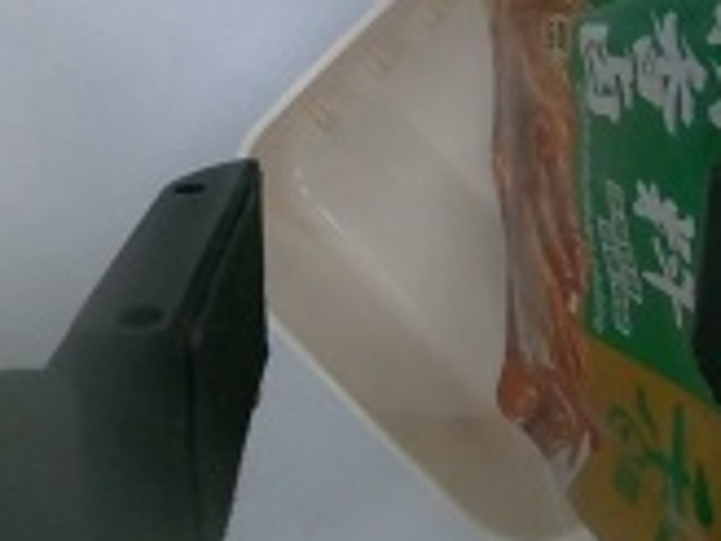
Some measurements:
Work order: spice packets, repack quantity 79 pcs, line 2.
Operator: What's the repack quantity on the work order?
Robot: 79 pcs
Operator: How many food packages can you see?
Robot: There is one food package in view.
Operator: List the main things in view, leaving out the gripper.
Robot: Off-white plastic container, printed food packet, pale surface
Operator: What's the camera's distance to the point at x=455, y=459? No need to be exact.
Robot: 30 centimetres
Operator: Does the point at x=428, y=76 lie beyond 24 centimetres of the camera?
Robot: yes
Operator: please estimate depth for the tray seen at x=393, y=151
No need to be exact.
Robot: 33 centimetres
Operator: Determine whether the point at x=208, y=213 or the point at x=375, y=486 is closer to the camera.
Robot: the point at x=208, y=213
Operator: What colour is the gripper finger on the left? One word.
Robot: Black
